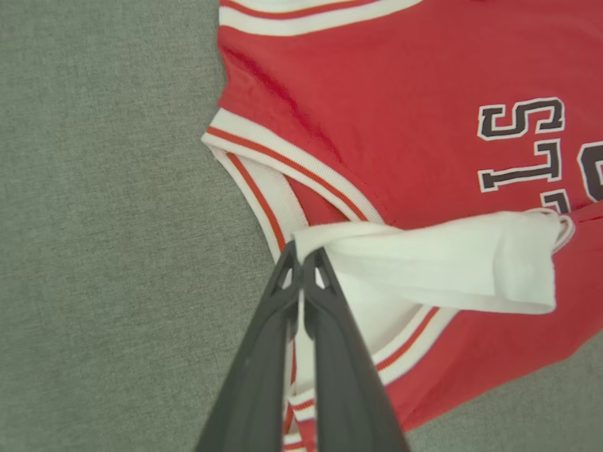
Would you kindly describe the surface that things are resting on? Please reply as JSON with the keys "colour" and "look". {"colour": "grey", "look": "flat and fabric-like"}
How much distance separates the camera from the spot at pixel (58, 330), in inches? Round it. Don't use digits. Five inches.
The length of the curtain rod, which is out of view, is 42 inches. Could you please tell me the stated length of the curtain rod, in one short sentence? The curtain rod is 42 inches long.
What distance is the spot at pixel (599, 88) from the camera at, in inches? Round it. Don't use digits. Eight inches.
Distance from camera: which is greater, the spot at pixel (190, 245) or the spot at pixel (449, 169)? The spot at pixel (449, 169).
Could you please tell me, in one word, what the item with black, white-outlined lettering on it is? Jersey
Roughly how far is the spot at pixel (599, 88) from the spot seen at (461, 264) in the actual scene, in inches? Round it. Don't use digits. Seven inches.
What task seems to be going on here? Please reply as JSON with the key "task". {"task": "gripping and handling a garment"}
